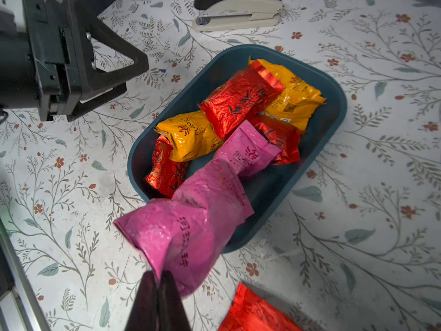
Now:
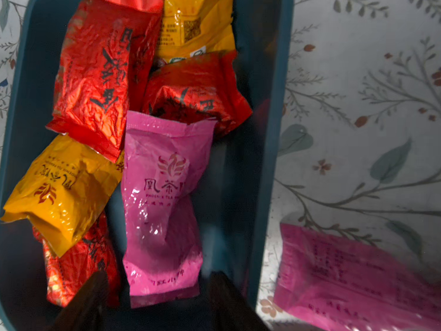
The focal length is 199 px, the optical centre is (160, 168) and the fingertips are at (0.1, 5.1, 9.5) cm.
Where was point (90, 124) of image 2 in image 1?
[218, 115]
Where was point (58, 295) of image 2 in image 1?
[154, 180]
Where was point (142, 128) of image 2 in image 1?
[245, 132]
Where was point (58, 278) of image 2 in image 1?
[158, 171]
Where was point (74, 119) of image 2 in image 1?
[213, 109]
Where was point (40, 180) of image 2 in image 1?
[183, 123]
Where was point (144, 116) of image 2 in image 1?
[251, 126]
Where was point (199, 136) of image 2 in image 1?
[268, 153]
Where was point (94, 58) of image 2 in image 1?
[241, 91]
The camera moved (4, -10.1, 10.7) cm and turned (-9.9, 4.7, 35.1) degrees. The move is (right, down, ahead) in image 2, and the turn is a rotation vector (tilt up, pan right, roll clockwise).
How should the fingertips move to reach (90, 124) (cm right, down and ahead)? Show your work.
Same point in image 1: (218, 115)
Lens distortion: small
With the camera's turn undone = (218, 115) rotated by (9.9, -4.7, -35.1) degrees = (151, 58)
Parallax in y = 58 - 124 = -66 px
Pixels from centre = 58 - 168 = -110 px
Depth = (focal length * move down - pixels from centre * move ahead) / parallax = (199 * (-10.1) - (-110) * 10.7) / (-66) = (-2009.9 - (-1177)) / (-66) = -832.9 / (-66) = 12.6 cm
Right of the camera ~ -4.4 cm
Down from the camera ~ -2.6 cm
From the fingertips = (right, down, depth) - fingertips = (-4.4, -2.6, 12.6) - (0.1, 5.1, 9.5) = (-4.5, -7.7, 3.1) cm
Between the fingers? no
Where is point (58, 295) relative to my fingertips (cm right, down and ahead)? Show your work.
Same point in image 1: (154, 180)
Lens distortion: small
With the camera's turn undone = (154, 180) rotated by (9.9, -4.7, -35.1) degrees = (136, 154)
Parallax in y = 154 - 295 = -141 px
Pixels from centre = 154 - 168 = -14 px
Depth = (focal length * move down - pixels from centre * move ahead) / parallax = (199 * (-10.1) - (-14) * 10.7) / (-141) = (-2009.9 - (-149.8)) / (-141) = -1860.1 / (-141) = 13.2 cm
Right of the camera ~ -6.7 cm
Down from the camera ~ 7.9 cm
From the fingertips = (right, down, depth) - fingertips = (-6.7, 7.9, 13.2) - (0.1, 5.1, 9.5) = (-6.8, 2.8, 3.7) cm
Between the fingers? no
